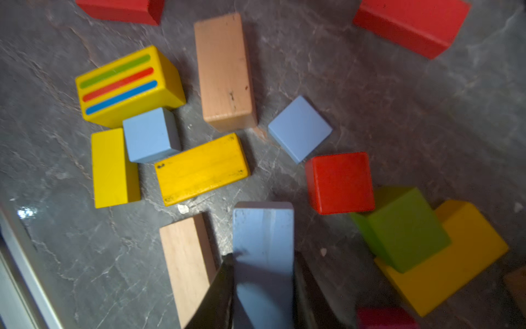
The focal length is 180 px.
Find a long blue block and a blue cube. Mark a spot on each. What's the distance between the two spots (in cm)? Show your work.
Long blue block: at (263, 221), depth ≈ 8.3 cm
Blue cube: at (298, 128), depth ≈ 11.7 cm
Offset across the image ≈ 5.0 cm
Depth offset = 11.7 - 8.3 = 3.4 cm
Straight-line distance = sqrt(offset across the image^2 + depth offset^2) = sqrt(5.0^2 + 3.4^2) = 6.0 cm
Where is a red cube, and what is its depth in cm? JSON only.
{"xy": [338, 174], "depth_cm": 9.8}
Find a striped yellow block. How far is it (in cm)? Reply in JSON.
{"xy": [136, 85], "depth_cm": 11.5}
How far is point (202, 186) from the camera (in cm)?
12.0
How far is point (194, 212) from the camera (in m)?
0.134
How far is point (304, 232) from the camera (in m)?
0.125
